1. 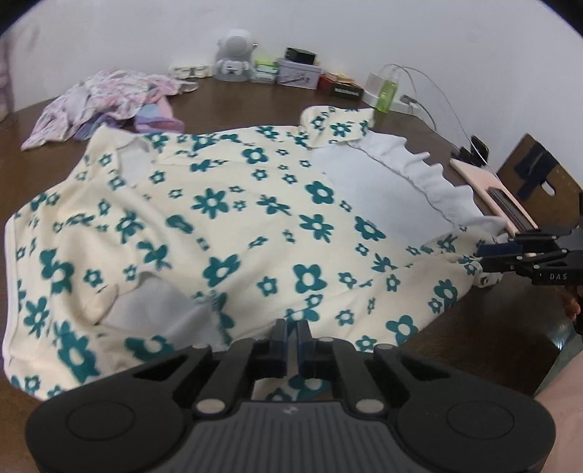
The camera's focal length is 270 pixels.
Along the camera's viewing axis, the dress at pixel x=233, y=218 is 21.9 centimeters out.
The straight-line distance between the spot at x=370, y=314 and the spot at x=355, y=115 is 32.8 centimeters.
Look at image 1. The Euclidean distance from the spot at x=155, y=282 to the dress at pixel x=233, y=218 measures 8.7 centimeters.
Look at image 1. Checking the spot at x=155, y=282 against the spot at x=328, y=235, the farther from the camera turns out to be the spot at x=328, y=235.
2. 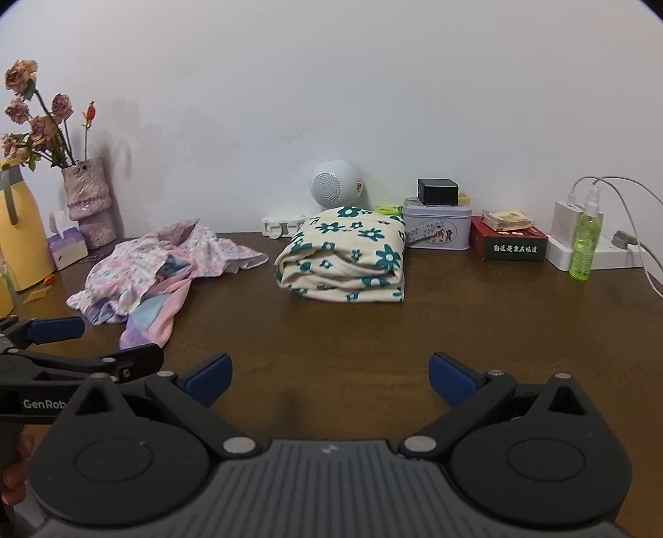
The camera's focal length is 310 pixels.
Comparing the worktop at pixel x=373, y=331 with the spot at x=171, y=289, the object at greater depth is the spot at x=171, y=289.
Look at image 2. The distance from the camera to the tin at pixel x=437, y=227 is 42.9 centimeters.
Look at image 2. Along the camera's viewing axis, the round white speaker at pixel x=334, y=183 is 44.8 centimeters out.
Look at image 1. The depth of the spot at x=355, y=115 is 37.4 centimeters.
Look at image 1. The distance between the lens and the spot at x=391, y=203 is 29.6 centimeters.
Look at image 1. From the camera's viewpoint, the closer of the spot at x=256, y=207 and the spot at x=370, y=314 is the spot at x=370, y=314.
